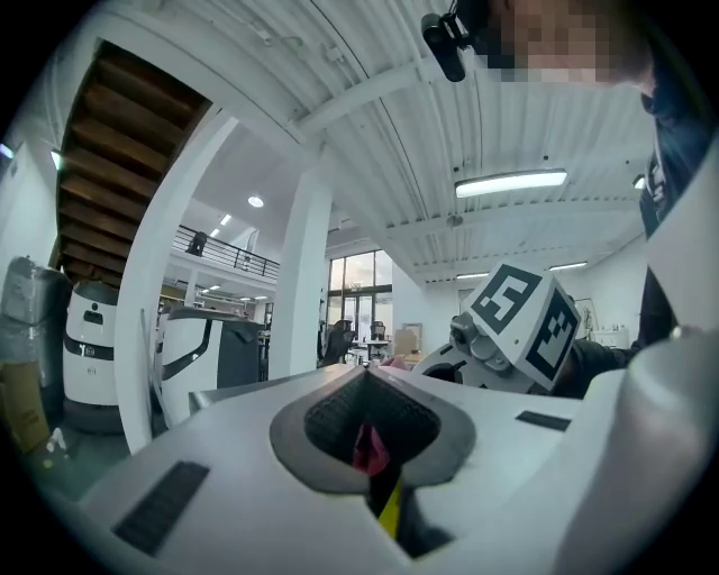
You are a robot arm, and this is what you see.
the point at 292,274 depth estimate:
1055 mm
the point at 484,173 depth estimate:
1449 mm
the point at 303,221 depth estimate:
1135 mm
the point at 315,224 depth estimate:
1182 mm
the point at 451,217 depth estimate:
1803 mm
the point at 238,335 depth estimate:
1020 mm
